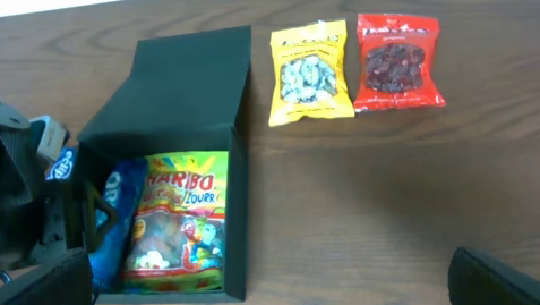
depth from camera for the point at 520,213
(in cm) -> Somewhere near 40.3 cm.
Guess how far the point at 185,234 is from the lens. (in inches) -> Its depth is about 17.1 in.
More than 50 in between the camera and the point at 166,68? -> no
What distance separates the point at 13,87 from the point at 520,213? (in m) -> Around 0.778 m.
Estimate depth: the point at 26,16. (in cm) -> The camera is 72.1 cm from the point at 26,16.
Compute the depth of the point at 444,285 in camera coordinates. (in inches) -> Approximately 15.1 in.
